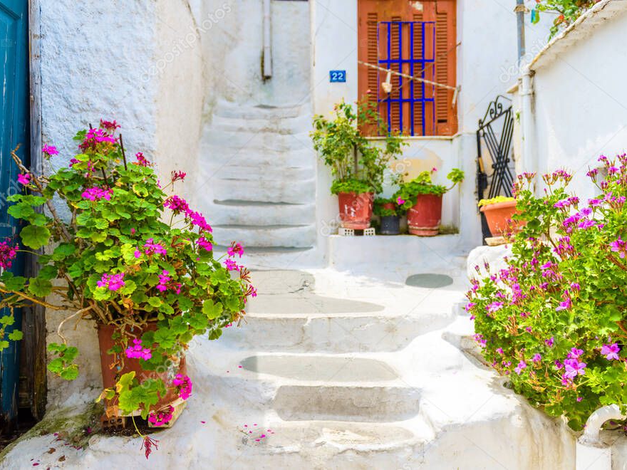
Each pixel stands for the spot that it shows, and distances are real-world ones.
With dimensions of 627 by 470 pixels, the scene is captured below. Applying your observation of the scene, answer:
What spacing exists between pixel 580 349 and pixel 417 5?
5.64m

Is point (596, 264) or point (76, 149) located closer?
point (596, 264)

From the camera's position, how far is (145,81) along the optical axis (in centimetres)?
293

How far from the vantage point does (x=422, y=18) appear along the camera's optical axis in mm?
6494

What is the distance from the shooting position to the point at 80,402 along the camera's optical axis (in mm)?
2806

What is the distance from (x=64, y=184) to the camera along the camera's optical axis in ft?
7.81

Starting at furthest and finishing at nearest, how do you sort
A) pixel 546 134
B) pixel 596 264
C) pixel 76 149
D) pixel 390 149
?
pixel 390 149 > pixel 546 134 > pixel 76 149 > pixel 596 264

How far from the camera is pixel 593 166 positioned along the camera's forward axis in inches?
138

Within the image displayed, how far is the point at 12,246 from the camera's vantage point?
8.82 ft

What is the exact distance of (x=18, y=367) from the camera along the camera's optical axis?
2.83 m

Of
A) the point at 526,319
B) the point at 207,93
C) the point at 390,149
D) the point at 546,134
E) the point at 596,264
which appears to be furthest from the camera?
the point at 207,93

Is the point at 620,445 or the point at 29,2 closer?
the point at 620,445

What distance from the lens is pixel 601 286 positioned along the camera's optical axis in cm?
190

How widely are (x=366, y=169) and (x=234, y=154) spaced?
1939 millimetres

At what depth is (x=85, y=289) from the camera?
2220mm

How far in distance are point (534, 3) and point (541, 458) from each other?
5.46 m

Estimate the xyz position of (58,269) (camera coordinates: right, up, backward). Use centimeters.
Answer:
(-121, -16, -240)

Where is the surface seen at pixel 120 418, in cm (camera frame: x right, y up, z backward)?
(-96, -91, -250)

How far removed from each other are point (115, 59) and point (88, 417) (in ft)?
6.54

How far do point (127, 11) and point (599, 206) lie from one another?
8.89 feet

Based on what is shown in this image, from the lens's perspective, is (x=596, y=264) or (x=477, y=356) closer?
(x=596, y=264)

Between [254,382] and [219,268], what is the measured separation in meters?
0.90

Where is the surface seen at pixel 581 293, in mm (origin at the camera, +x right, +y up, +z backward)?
(1087, -235, -1988)
